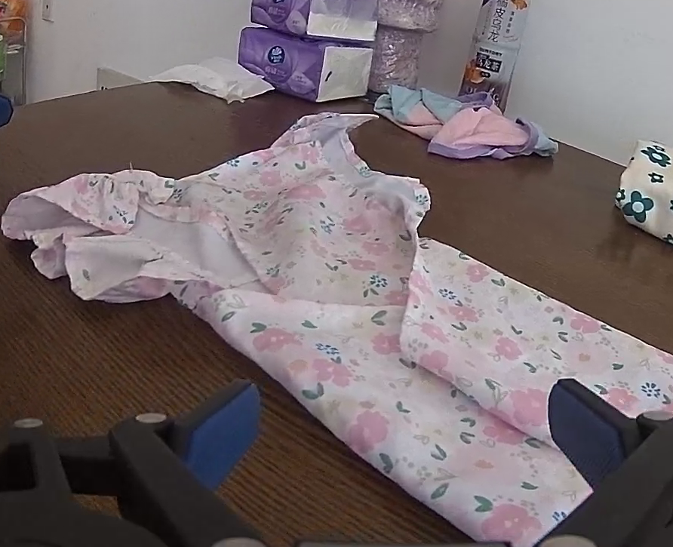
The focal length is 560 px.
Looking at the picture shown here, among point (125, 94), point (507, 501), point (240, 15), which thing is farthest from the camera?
point (240, 15)

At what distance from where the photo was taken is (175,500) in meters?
0.068

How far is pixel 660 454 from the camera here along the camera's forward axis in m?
0.074

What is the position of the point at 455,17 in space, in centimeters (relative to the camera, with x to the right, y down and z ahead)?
(16.0, -35.9, 72.1)

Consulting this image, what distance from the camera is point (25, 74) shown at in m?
1.647

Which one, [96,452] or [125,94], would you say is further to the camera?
[125,94]

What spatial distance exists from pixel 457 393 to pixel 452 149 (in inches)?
13.37

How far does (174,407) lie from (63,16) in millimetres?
1619

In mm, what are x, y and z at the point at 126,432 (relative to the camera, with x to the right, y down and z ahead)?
(-35, 26, 86)

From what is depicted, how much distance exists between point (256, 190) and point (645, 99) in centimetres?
51.6

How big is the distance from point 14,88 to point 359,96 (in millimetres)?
1551

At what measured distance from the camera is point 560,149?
636 millimetres

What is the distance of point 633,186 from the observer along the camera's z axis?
42.6cm

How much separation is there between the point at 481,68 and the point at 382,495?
0.603 meters

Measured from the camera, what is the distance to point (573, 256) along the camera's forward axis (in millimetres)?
377

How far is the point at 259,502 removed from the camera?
0.177m

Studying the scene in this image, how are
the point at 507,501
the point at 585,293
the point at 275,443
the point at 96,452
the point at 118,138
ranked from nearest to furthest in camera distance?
1. the point at 96,452
2. the point at 507,501
3. the point at 275,443
4. the point at 585,293
5. the point at 118,138

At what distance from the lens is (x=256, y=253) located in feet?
1.033

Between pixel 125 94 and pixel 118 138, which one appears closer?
pixel 118 138

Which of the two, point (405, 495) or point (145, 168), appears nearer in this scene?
point (405, 495)

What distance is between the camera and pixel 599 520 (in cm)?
5.9

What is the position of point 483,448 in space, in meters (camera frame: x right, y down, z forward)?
(0.054, 0.066, 0.200)

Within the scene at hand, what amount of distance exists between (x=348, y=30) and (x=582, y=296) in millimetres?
421
